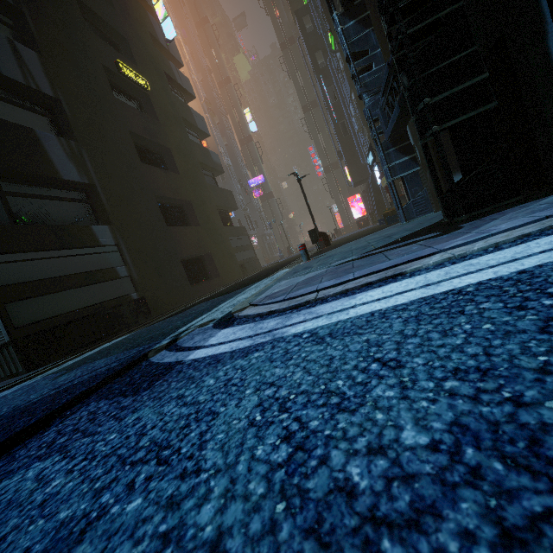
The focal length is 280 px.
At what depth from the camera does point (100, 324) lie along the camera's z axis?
26.3 ft

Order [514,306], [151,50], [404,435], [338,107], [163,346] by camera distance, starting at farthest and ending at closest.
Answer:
[338,107], [151,50], [163,346], [514,306], [404,435]

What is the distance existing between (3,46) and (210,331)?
11454 millimetres

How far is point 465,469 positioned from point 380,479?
172 mm

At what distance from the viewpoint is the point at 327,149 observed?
39.5 metres

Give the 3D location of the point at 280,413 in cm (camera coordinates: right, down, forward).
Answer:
(1, 50, 102)

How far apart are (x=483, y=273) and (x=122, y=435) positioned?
218 cm

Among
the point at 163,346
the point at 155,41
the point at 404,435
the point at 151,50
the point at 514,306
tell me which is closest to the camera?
the point at 404,435

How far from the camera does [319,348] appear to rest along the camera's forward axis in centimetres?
148

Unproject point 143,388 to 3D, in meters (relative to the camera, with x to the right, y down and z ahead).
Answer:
(-0.95, 0.79, 1.96)

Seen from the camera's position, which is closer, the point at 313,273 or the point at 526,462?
the point at 526,462

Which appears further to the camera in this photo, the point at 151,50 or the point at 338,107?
the point at 338,107

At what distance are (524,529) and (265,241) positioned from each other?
128ft

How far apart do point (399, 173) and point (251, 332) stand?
322 inches

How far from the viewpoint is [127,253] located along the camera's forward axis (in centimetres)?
991

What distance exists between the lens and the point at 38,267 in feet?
23.3

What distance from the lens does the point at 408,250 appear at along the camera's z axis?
3.32 m

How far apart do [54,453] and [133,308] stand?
28.4 feet

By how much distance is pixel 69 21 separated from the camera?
1106cm

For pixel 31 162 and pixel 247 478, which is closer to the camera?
pixel 247 478

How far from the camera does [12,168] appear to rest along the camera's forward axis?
7246mm

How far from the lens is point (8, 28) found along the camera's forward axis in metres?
9.02

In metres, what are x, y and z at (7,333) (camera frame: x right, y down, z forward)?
(-5.88, 1.24, 6.04)
